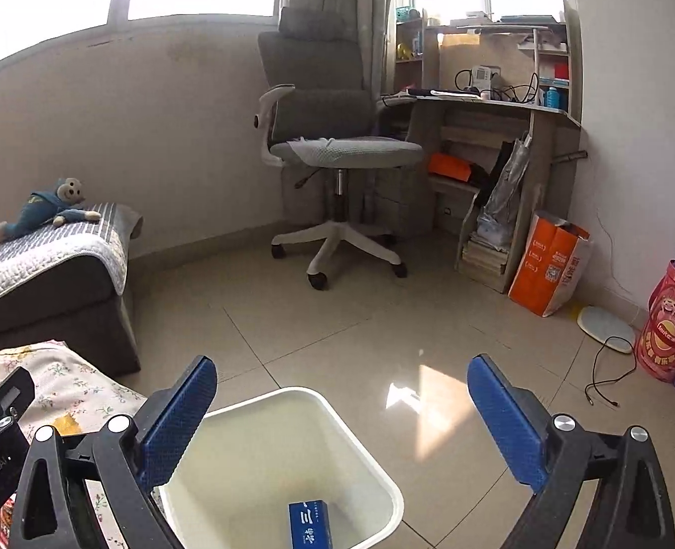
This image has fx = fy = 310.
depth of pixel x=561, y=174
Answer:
94.9 cm
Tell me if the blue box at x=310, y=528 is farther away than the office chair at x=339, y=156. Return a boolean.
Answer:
False
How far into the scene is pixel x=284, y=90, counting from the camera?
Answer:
82.3 cm
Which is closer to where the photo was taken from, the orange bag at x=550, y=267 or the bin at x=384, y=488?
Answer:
The bin
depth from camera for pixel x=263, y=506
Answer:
39.3 cm
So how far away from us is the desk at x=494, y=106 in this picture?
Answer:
89.1 cm
